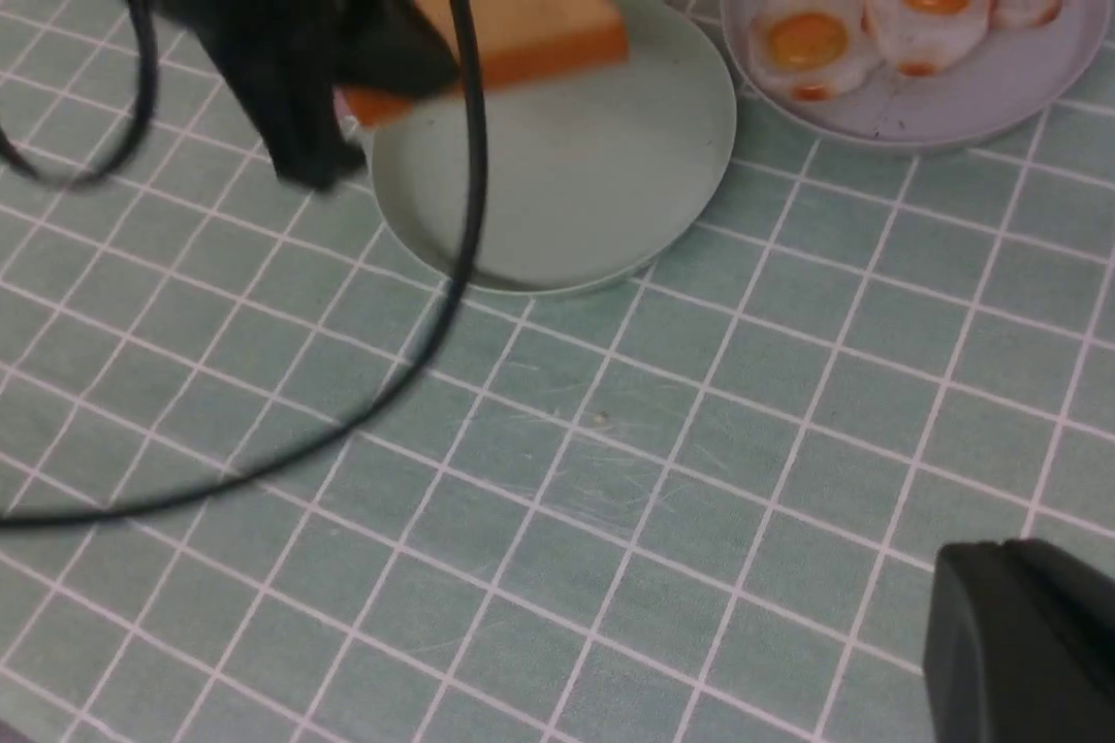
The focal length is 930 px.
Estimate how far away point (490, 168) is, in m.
0.492
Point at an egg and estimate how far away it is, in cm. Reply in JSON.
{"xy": [813, 47], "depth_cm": 47.5}
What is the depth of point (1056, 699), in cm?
8.1
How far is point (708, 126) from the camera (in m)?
0.473
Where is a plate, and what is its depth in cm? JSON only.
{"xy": [610, 137], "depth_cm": 48.5}
